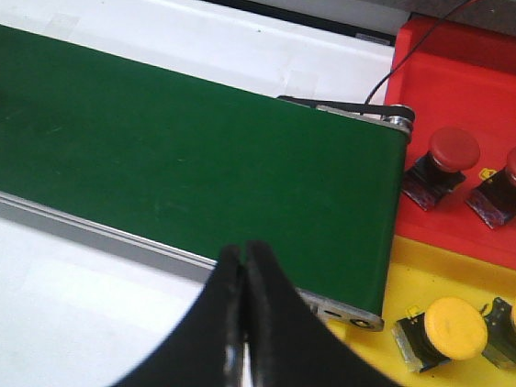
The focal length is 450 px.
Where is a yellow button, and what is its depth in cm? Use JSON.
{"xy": [456, 331], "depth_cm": 28.0}
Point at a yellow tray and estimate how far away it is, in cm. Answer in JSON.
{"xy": [425, 272], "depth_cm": 37.2}
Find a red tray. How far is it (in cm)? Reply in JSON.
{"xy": [470, 79], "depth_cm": 47.9}
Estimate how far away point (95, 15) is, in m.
0.519
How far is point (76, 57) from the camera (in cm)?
39.5
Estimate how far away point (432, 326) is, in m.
0.282
